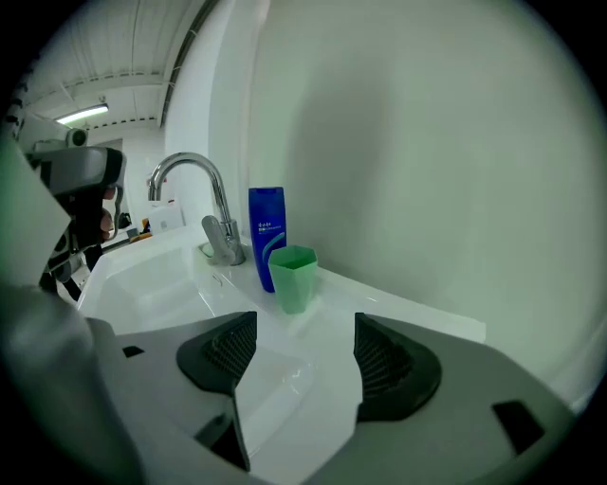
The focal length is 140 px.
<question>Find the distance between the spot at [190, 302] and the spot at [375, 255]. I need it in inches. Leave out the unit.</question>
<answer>21.8</answer>
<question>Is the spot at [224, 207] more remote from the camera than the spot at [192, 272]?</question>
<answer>no</answer>
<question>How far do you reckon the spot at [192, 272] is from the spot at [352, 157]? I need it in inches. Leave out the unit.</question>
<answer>24.2</answer>
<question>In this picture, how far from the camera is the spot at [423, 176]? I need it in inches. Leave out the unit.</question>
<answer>8.4</answer>
